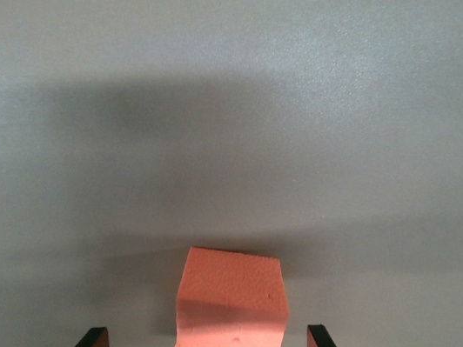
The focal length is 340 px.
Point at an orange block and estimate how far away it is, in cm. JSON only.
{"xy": [231, 299], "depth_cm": 17.7}
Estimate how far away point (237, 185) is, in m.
0.209
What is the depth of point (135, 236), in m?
0.224
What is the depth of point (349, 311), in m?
0.236
